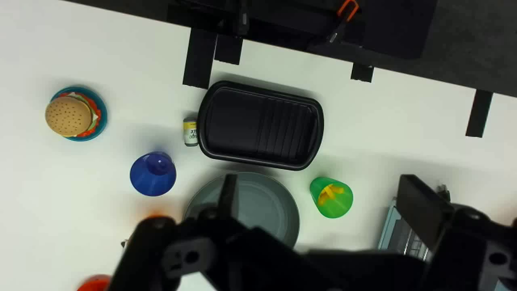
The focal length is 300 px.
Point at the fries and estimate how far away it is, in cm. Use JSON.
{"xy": [330, 193], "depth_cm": 60.8}
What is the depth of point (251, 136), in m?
0.62
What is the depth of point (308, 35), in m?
0.59
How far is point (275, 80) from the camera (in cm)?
60.9
